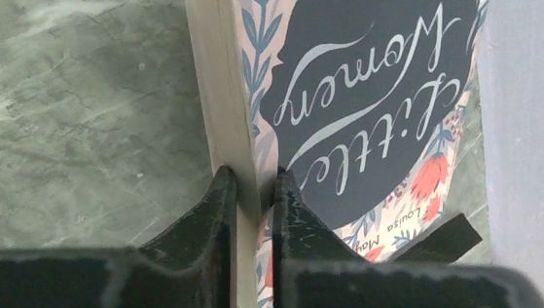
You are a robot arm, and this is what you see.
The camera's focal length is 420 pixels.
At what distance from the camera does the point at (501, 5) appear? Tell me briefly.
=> Roughly 20.6 cm from the viewpoint.
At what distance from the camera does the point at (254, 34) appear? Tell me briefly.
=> Roughly 10.9 cm from the viewpoint.
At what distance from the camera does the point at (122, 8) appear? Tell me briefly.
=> Roughly 11.3 cm from the viewpoint.
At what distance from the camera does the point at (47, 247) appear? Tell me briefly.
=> Roughly 13.4 cm from the viewpoint.
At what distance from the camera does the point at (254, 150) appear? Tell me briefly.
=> Roughly 12.6 cm from the viewpoint.
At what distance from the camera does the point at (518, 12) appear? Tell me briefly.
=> Roughly 20.3 cm from the viewpoint.
